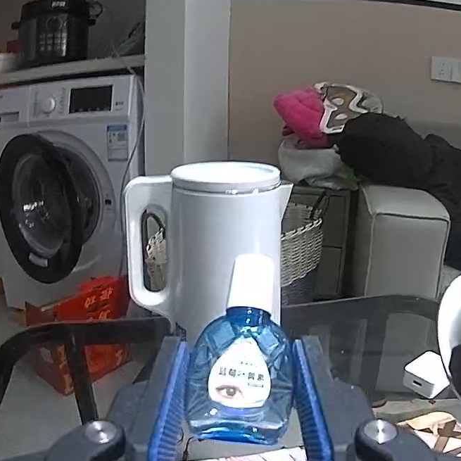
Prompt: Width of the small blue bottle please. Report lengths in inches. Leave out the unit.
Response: 1.0

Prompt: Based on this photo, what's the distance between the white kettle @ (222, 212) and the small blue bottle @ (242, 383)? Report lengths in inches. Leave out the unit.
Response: 14.5

